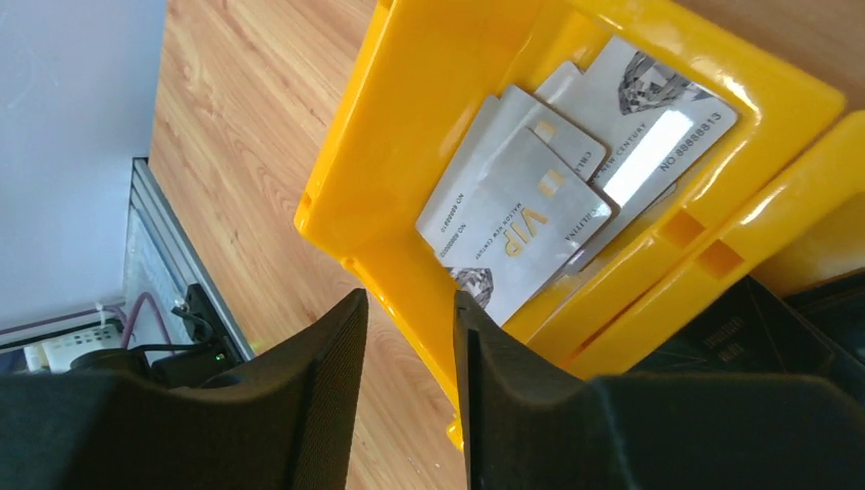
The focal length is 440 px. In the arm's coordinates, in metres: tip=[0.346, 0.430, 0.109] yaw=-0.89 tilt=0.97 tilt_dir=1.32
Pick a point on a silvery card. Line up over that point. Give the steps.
Silvery card: at (532, 213)
Where the gripper would land: (521, 267)
Error right in the image: about 0.006 m
Error up in the image: about 0.025 m
Image right, in the arm's axes = (cos(yaw), sin(yaw)) = (cos(-0.89), sin(-0.89)) = (0.629, -0.777)
Image up, in the arm's axes = (-sin(yaw), cos(yaw)) = (0.777, 0.629)
Move = error right * image right + error up * image up = 0.006 * (0.629, -0.777) + 0.025 * (0.777, 0.629) = (0.023, 0.011) m
Goal = tip + move = (0.346, 0.430) + (0.023, 0.011) = (0.369, 0.441) m
Length of the move = sqrt(0.023^2 + 0.011^2) = 0.025 m
Lined up before moving (within 0.02 m)? 0.025 >= 0.02, so no
